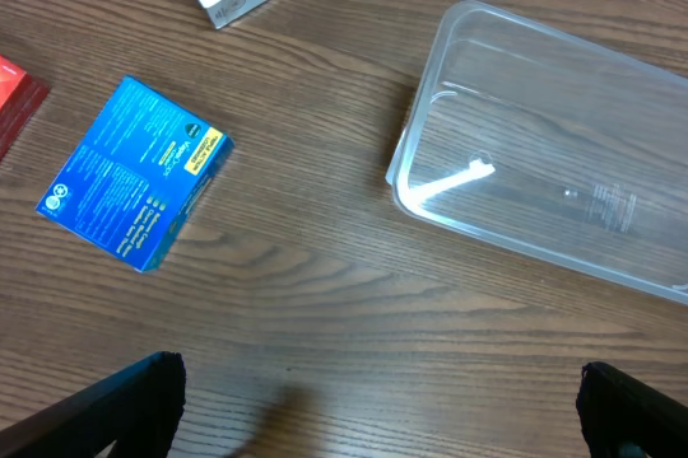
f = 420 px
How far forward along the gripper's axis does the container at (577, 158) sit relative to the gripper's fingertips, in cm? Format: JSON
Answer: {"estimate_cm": 27}
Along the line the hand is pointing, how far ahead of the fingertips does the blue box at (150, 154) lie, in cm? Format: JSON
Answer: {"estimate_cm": 20}
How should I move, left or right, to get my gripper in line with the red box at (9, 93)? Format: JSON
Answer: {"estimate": "left"}
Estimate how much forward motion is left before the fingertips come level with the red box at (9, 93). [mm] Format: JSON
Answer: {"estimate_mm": 212}
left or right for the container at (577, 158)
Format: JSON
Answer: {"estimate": "right"}
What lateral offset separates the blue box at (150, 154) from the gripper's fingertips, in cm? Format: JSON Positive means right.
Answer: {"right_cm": -16}
